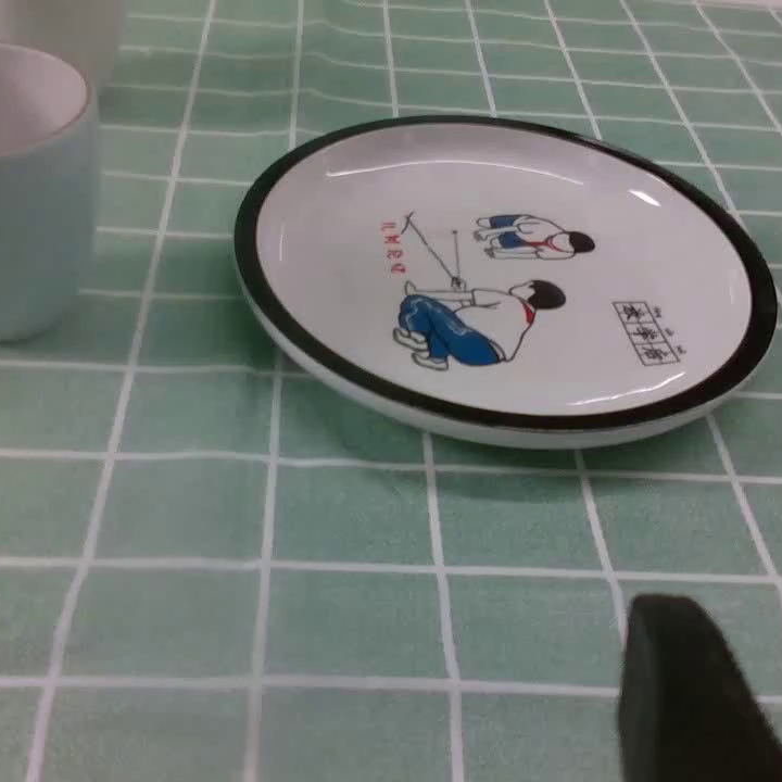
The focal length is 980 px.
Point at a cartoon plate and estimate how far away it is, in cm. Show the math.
Pixel: (501, 278)
Opposite edges: (234, 232), (772, 333)
Apparent size = √((772 - 234)² + (333 - 232)²) = 547 px
Real size ≈ 18.8 cm
Depth = focal length · real size / apparent size = 980 · 18.8 / 547 = 33.7 cm
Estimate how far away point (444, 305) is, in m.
0.356
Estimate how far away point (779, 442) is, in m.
0.329
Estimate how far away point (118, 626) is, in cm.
25.3
